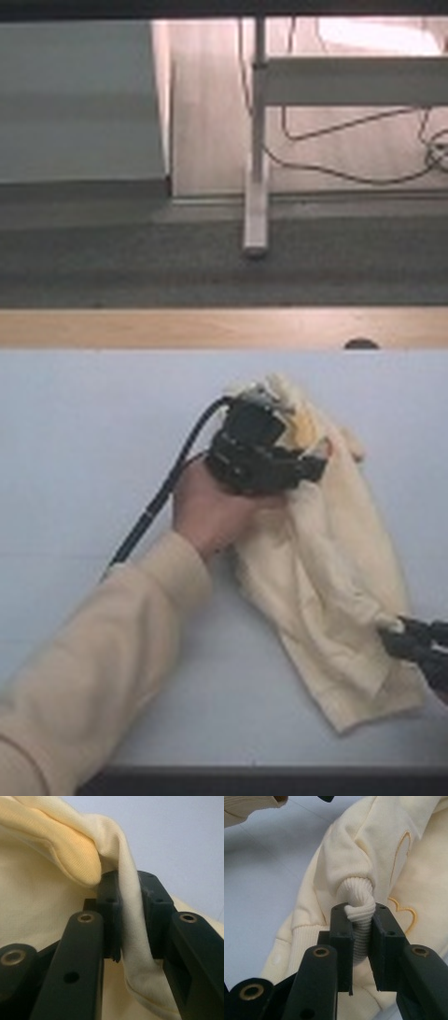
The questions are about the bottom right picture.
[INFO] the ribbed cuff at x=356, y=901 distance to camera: 9.6 cm
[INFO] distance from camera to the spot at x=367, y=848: 14.7 cm
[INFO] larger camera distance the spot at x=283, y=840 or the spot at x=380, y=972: The spot at x=283, y=840
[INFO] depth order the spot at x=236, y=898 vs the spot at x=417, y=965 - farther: The spot at x=236, y=898
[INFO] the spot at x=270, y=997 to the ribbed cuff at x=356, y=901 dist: 5.6 cm
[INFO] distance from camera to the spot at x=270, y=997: 5.5 cm
